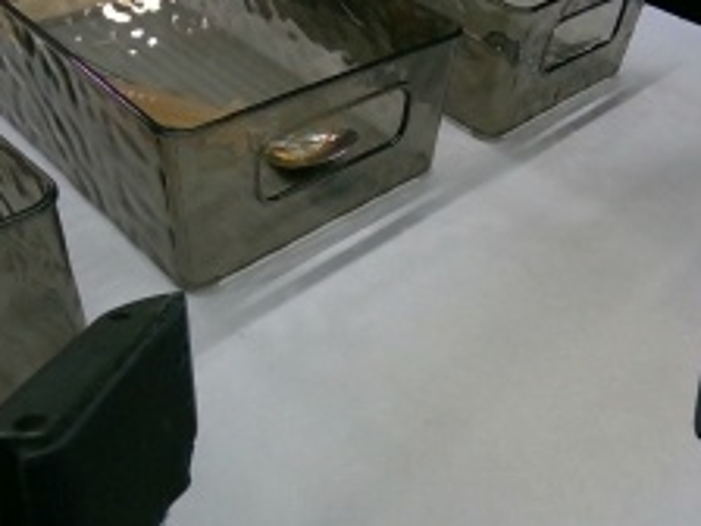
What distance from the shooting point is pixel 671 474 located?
231mm

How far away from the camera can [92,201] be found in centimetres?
30.9

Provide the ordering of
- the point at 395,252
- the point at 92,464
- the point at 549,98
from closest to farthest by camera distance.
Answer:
the point at 92,464 < the point at 395,252 < the point at 549,98

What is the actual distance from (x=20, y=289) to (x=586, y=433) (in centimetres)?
19.4

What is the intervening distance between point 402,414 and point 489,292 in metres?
0.076

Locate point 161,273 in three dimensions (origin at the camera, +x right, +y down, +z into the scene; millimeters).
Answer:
(-77, 5, 285)

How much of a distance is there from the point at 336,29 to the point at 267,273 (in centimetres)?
15.2

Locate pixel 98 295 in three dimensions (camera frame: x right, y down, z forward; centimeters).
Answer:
(-9.9, 1.3, 27.4)

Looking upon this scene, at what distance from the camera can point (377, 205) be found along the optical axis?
329 millimetres

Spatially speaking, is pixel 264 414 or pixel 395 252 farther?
pixel 395 252

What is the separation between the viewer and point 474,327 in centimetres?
27.6

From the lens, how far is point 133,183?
0.865 ft

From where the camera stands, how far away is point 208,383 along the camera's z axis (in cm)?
24.7

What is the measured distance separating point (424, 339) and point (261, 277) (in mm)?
73

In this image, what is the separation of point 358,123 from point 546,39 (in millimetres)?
116

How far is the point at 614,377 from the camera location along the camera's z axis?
26.2cm

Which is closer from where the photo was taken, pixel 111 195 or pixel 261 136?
pixel 261 136

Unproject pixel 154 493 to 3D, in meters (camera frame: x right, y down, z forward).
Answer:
(-0.024, 0.028, 0.084)

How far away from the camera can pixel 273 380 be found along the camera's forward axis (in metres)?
0.250

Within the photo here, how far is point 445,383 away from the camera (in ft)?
0.832

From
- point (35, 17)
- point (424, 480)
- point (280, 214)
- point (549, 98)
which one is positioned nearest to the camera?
point (424, 480)

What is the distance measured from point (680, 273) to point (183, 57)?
30.2cm

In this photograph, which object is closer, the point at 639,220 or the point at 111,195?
the point at 111,195
